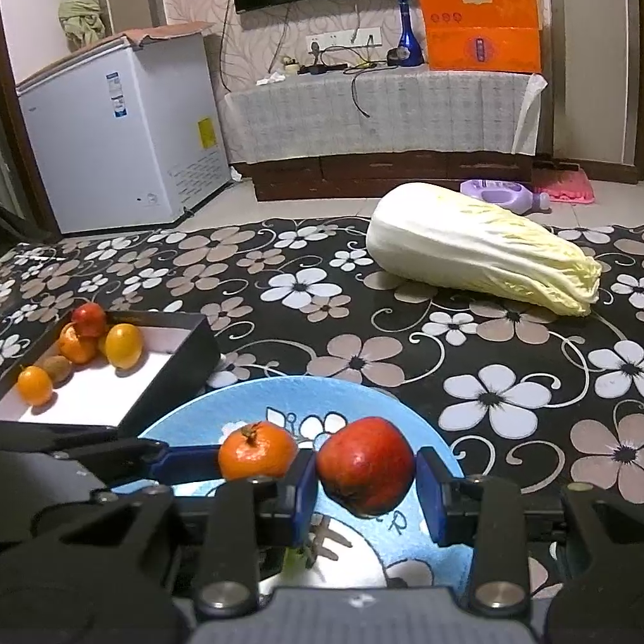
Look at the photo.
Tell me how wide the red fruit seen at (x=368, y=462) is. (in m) 0.029 m
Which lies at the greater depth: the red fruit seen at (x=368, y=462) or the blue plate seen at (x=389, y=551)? the blue plate
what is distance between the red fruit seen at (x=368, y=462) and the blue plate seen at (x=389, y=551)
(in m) 0.111 m
